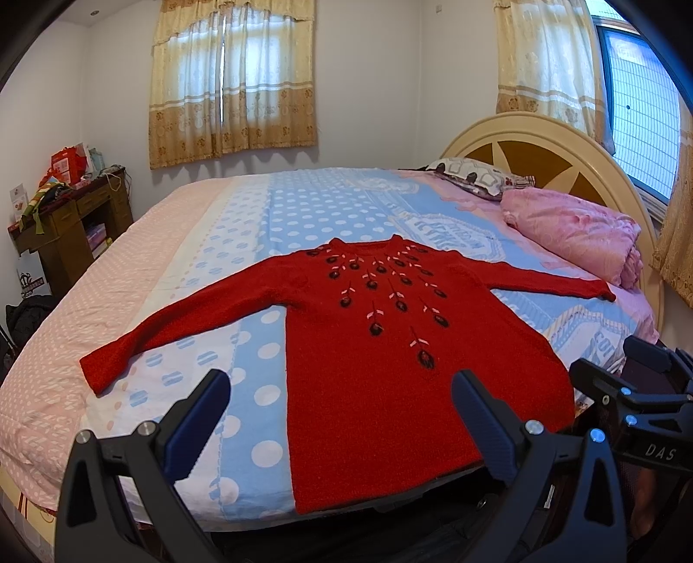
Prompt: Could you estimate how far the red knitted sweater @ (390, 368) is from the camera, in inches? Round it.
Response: roughly 12 in

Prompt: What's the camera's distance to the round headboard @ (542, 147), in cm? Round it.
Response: roughly 90 cm

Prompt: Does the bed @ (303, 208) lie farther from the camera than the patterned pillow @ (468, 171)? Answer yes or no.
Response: no

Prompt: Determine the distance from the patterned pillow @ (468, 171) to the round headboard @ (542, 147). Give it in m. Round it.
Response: roughly 0.46 m

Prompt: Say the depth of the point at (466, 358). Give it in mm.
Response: roughly 295 mm

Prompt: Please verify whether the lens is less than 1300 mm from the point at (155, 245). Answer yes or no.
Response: yes

